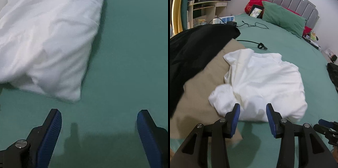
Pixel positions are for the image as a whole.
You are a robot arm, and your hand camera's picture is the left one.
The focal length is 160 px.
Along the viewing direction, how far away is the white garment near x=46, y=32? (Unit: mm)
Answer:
Roughly 162 mm
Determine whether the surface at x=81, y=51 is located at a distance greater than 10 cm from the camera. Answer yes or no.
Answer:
Yes
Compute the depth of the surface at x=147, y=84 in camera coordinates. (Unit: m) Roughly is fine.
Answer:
Roughly 0.15 m
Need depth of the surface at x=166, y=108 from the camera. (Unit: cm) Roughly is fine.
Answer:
Roughly 14 cm
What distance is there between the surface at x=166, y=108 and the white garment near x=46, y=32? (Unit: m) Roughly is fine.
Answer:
Roughly 0.14 m
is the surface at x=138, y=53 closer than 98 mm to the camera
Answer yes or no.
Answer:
No
